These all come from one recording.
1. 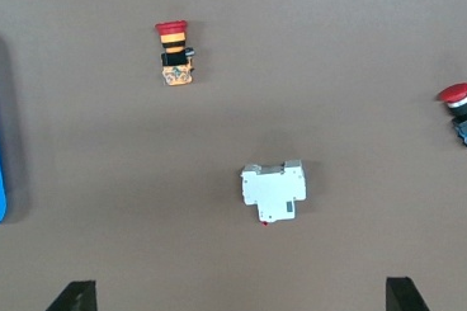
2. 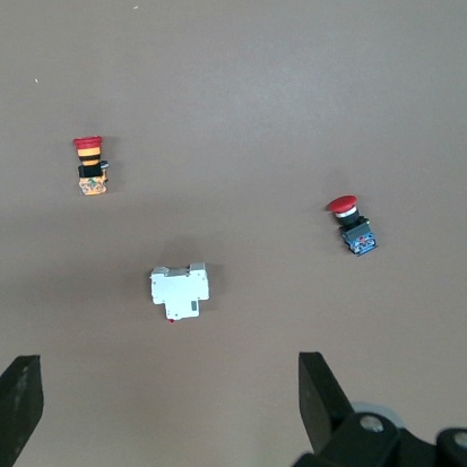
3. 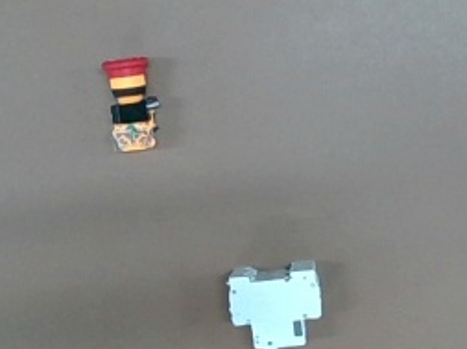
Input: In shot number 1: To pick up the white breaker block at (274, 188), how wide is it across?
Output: 3.1 inches.
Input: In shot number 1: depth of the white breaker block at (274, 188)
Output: 23.9 inches.
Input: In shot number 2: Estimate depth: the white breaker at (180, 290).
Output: 23.5 inches.
